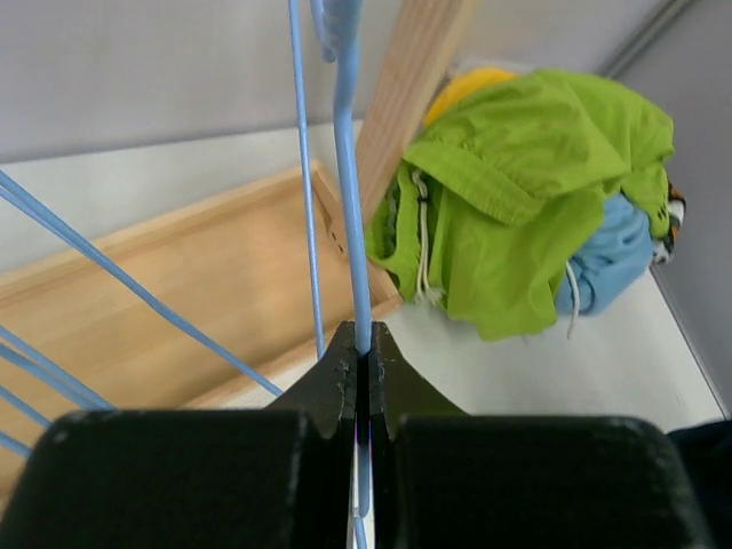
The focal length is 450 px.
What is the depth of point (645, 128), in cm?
52.2
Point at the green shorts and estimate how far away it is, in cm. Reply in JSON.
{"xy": [515, 183], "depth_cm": 47.8}
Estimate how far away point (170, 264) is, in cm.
57.6
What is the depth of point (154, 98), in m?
0.56
